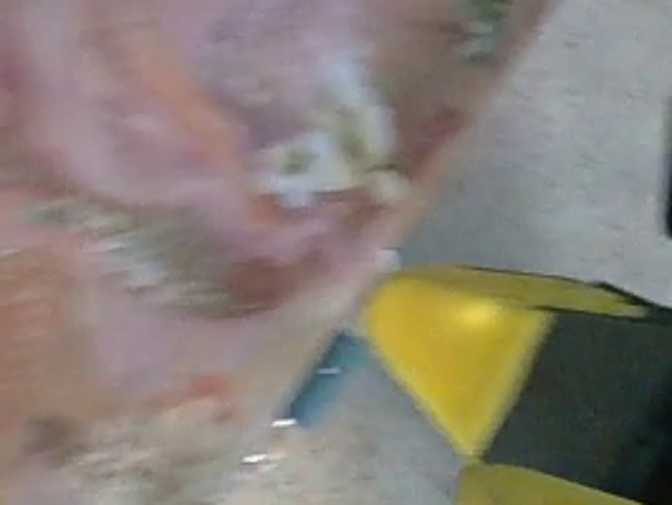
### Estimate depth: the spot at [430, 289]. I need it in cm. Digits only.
22.8

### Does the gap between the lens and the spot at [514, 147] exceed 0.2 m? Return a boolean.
True

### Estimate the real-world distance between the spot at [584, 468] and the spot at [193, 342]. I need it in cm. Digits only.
10.5

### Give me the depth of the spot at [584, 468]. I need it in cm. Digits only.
22.9

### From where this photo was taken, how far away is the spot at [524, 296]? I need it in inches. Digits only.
9.2

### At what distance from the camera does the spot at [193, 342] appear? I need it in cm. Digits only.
16.7

